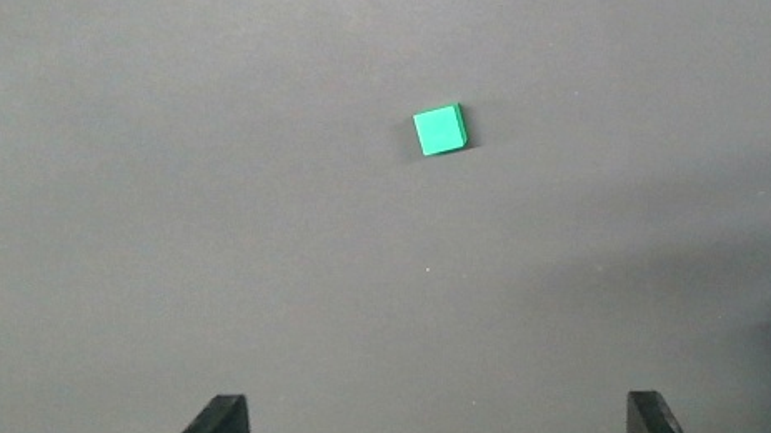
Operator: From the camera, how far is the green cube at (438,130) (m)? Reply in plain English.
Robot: The camera sees the green cube at (438,130) at a depth of 0.563 m.
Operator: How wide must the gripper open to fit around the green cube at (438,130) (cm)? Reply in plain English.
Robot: The real width of the green cube at (438,130) is roughly 4.5 cm.
